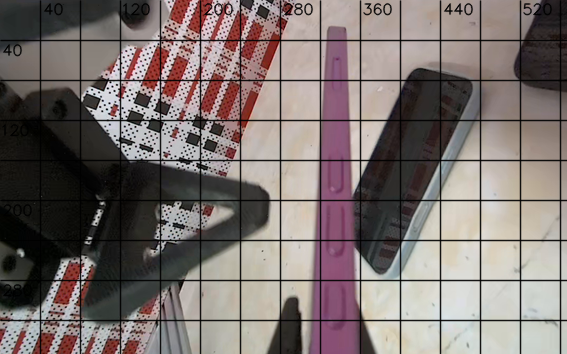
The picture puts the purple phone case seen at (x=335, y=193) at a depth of 8.0 centimeters.
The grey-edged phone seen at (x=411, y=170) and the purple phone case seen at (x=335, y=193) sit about 19.8 centimeters from each other.
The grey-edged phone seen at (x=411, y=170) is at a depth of 25.9 centimeters.
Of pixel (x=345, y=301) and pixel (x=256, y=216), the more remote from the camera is pixel (x=256, y=216).
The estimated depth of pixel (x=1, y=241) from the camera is 14.3 centimeters.
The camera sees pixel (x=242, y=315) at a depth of 44.5 centimeters.
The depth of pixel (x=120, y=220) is 17.2 centimeters.
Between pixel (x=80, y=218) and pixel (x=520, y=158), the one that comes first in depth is pixel (x=80, y=218).
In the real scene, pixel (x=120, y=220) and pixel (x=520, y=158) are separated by 21.7 centimeters, point to point.
